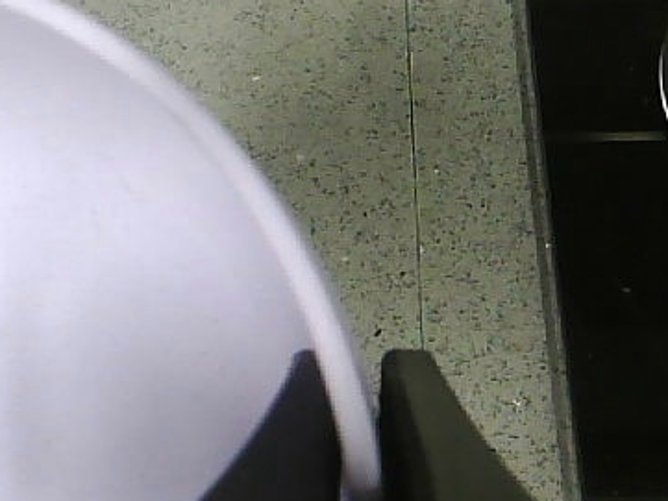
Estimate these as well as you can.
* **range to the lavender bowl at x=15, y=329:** 17.1 cm
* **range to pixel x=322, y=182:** 42.5 cm
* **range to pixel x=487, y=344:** 39.4 cm
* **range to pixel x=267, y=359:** 15.0 cm
